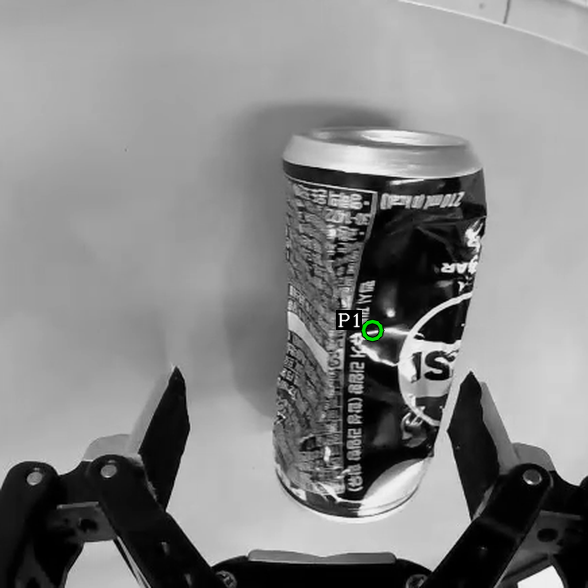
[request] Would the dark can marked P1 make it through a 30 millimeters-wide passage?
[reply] nope
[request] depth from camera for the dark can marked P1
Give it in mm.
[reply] 122 millimeters
